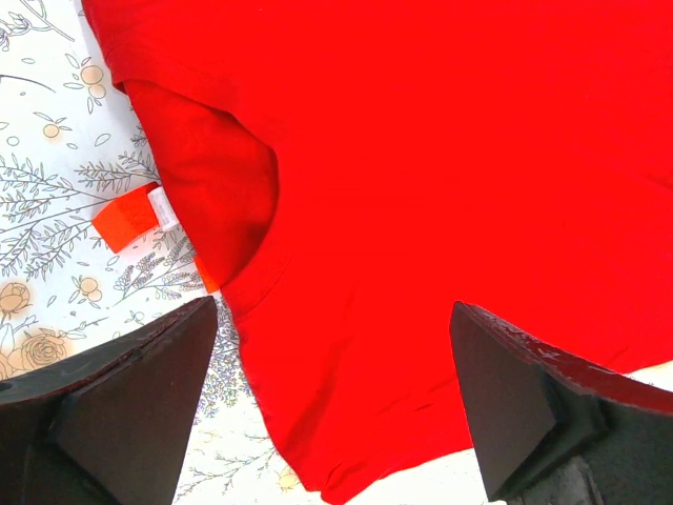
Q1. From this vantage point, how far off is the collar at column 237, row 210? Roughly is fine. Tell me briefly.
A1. Close to 28 cm.

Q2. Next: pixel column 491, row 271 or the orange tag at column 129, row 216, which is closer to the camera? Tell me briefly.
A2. The orange tag at column 129, row 216.

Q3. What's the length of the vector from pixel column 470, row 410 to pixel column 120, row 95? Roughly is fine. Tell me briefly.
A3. Approximately 27 cm.

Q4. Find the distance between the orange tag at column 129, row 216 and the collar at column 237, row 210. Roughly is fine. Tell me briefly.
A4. About 6 cm.

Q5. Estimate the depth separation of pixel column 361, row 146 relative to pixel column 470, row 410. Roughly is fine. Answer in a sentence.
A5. Pixel column 361, row 146 is farther by 17 cm.

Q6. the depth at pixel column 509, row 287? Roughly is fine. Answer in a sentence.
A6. The camera is 34 cm from pixel column 509, row 287.

